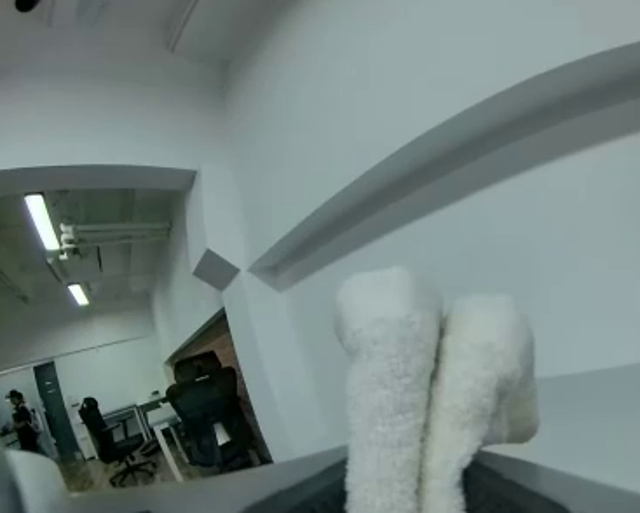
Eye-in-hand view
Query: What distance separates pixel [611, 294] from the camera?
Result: 0.38 m
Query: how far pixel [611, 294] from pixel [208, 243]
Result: 1.65 m
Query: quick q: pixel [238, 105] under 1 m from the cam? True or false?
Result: false
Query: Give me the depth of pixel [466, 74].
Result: 0.57 m
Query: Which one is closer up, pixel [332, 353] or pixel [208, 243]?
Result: pixel [332, 353]
